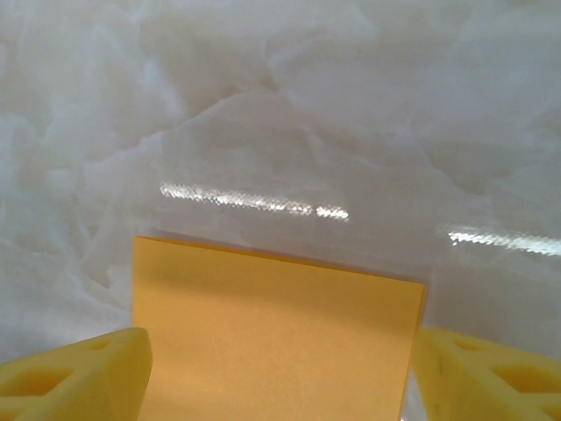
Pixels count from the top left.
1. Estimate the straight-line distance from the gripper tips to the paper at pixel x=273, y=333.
2.2 centimeters
